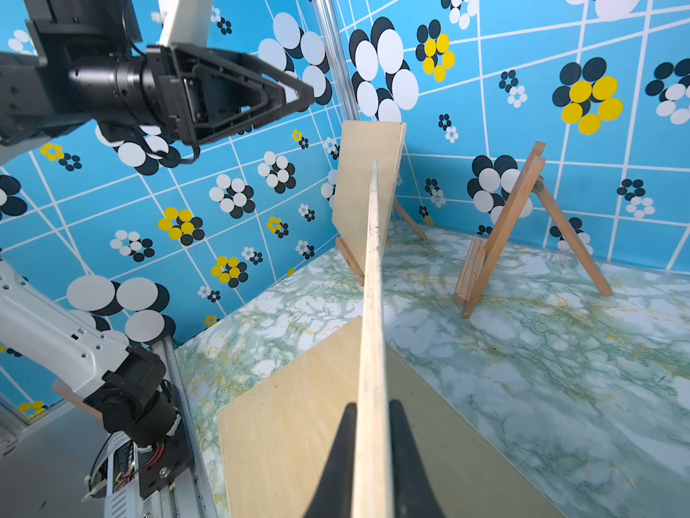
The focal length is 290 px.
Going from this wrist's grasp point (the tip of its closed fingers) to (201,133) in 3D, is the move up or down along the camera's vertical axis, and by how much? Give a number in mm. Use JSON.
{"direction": "up", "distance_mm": 144}

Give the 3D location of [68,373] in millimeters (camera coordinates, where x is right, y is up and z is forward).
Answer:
(-367, -141, 410)

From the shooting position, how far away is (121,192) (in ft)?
2.13

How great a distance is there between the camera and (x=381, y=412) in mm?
75

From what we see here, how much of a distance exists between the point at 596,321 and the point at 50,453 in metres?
0.96

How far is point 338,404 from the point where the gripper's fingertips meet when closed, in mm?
381

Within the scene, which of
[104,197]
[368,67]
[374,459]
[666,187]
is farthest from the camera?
[368,67]

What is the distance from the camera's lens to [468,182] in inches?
27.91

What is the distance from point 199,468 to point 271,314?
314 millimetres

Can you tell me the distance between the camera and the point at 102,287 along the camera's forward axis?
67.1cm

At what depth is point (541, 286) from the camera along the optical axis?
1.708ft

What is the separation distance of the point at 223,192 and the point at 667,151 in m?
0.89

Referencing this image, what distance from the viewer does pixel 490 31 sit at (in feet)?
1.74

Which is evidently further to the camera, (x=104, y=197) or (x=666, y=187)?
(x=104, y=197)

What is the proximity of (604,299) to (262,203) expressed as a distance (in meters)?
0.79

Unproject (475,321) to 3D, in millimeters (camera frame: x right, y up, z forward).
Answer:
(235, -104, 505)

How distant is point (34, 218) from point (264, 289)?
1.613 ft

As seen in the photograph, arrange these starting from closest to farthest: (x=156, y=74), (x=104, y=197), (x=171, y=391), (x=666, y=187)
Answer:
(x=156, y=74) < (x=666, y=187) < (x=171, y=391) < (x=104, y=197)

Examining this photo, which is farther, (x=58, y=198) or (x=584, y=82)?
(x=58, y=198)

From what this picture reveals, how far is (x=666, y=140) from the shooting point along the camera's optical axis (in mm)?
414

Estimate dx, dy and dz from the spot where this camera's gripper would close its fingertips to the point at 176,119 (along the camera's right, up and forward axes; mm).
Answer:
(-139, 152, 138)

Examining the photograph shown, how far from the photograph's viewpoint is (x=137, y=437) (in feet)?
1.52

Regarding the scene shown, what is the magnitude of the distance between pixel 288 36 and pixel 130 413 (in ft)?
2.76

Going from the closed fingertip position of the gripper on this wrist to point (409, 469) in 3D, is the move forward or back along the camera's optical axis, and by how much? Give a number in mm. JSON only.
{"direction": "back", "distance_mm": 31}

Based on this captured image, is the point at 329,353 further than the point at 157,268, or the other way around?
the point at 157,268

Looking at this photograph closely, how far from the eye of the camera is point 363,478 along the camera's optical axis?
64mm

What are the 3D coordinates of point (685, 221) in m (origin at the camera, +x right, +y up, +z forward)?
(0.555, 0.056, 0.436)
